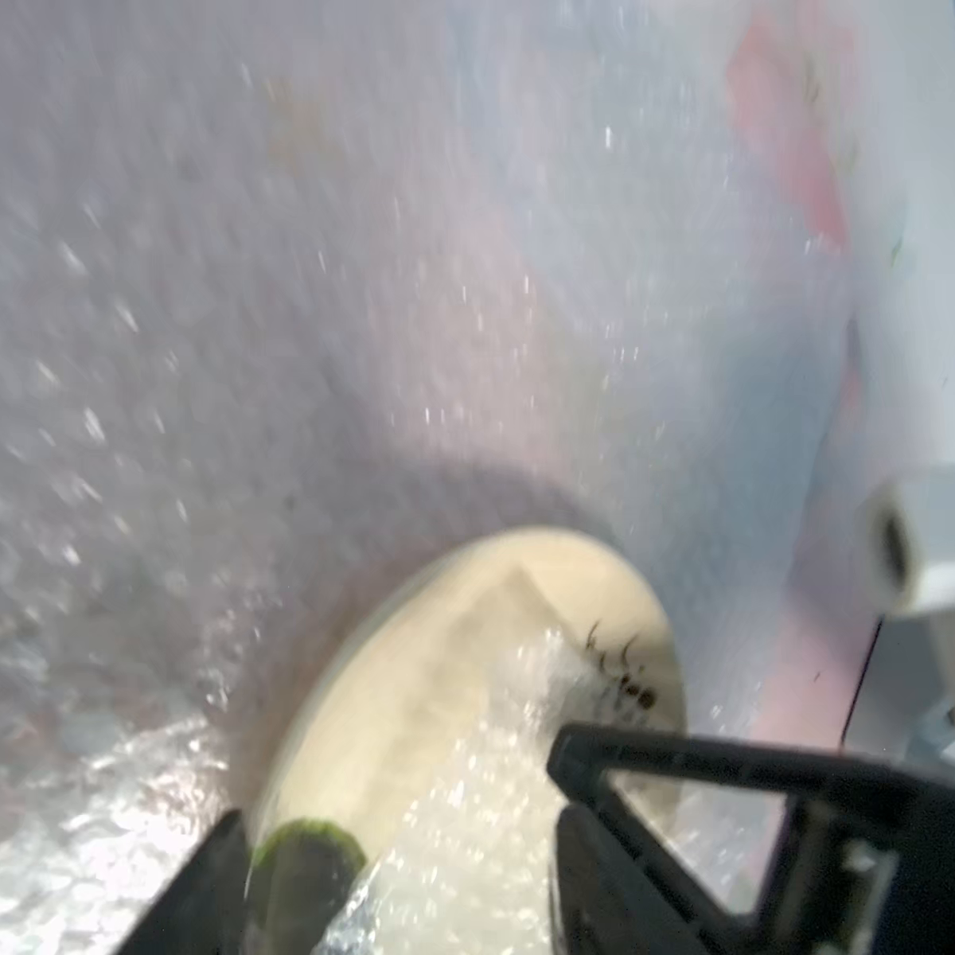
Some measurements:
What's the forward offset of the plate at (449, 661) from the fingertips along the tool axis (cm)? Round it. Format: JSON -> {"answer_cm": 3}
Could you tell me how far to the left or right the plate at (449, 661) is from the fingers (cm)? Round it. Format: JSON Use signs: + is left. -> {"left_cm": -1}
